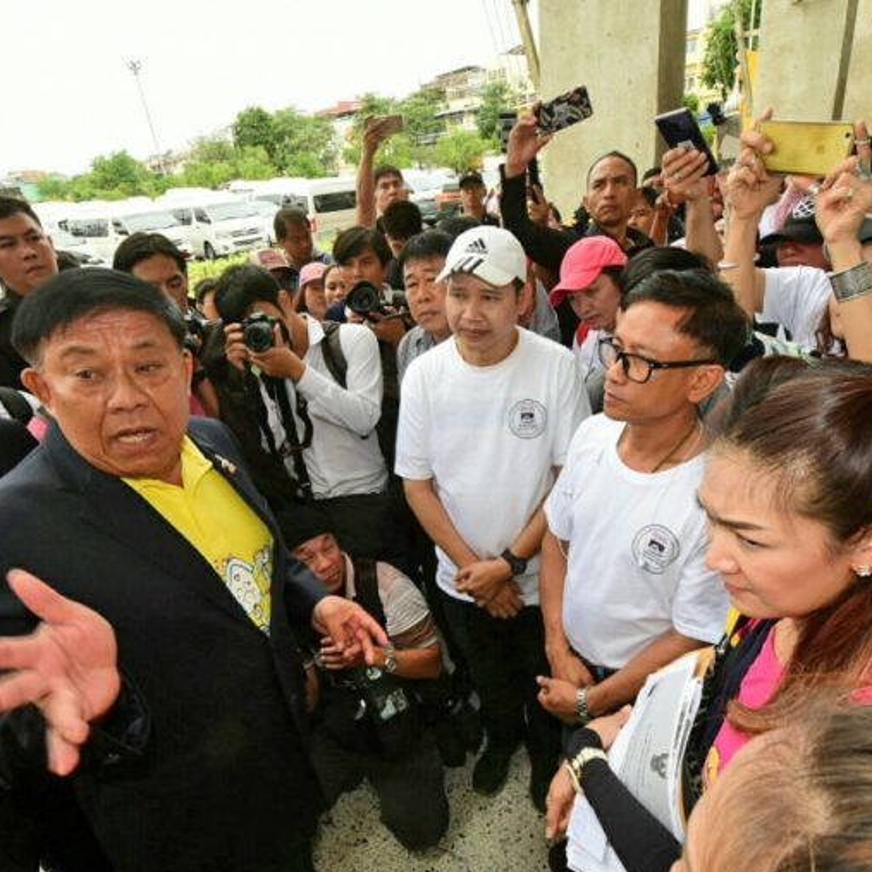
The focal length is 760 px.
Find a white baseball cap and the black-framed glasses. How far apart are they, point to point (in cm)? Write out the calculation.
White baseball cap: at (487, 257), depth ≈ 133.3 cm
Black-framed glasses: at (638, 362), depth ≈ 105.3 cm
Gap across the image ≈ 29.6 cm
Depth gap = 133.3 − 105.3 = 28.0 cm
Distance = √(gap across the image² + depth gap²) = √(29.6² + 28.0²) = 40.7 cm
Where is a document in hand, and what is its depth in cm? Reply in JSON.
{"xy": [640, 776], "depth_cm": 82.7}
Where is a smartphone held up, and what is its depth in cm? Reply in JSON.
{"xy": [805, 145], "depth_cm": 118.3}
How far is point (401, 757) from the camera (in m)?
1.366
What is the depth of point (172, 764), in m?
0.934
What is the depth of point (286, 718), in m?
1.025
